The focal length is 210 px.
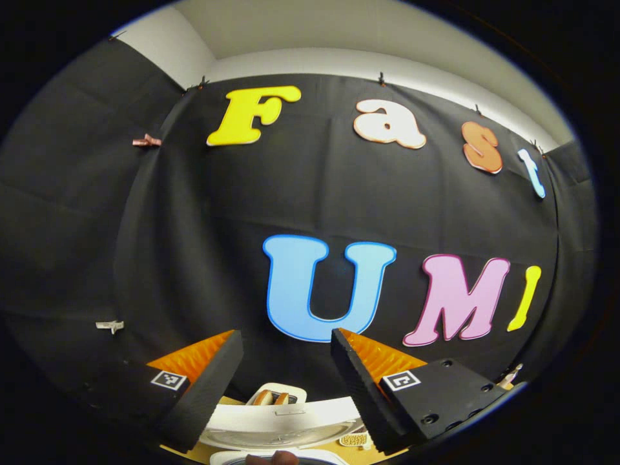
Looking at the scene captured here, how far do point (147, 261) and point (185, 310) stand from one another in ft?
0.705

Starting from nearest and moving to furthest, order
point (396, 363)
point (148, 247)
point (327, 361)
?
point (396, 363) < point (327, 361) < point (148, 247)

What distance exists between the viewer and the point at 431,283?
45.5 centimetres

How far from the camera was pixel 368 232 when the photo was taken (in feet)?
1.626

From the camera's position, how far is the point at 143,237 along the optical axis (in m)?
0.498

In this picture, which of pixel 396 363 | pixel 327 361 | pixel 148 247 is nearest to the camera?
pixel 396 363

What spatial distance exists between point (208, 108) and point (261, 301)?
795mm

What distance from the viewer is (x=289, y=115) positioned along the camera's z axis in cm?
56.2

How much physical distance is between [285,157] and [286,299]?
0.423 metres

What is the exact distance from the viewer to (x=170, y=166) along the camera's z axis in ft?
1.776

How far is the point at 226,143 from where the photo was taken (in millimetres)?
547

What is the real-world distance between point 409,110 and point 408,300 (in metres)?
0.711

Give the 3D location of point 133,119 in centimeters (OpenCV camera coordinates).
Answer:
(-60.5, -47.3, 41.4)

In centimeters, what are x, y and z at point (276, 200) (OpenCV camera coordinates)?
(-8.5, -9.3, 51.5)

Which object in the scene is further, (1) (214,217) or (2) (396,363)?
(1) (214,217)

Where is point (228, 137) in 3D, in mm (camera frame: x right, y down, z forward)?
(-248, -346, 551)

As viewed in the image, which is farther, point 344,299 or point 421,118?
point 421,118

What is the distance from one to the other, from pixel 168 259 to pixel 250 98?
2.250 ft

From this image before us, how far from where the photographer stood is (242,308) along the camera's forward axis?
473 millimetres

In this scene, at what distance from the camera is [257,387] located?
427 millimetres

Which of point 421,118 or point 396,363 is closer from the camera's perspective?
point 396,363

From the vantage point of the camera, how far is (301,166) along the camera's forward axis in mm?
530

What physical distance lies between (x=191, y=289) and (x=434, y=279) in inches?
25.65
